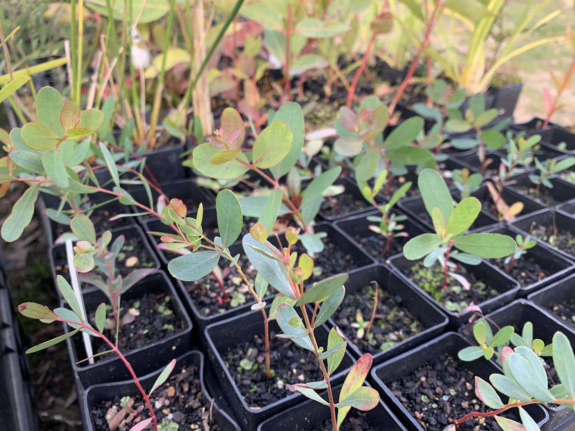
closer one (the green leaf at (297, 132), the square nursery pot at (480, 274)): The green leaf
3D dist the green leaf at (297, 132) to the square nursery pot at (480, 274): 195 mm
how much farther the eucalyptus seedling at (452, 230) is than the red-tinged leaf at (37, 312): 51 mm
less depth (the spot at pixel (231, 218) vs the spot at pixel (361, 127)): The spot at pixel (231, 218)
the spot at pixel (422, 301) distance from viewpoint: 391 mm
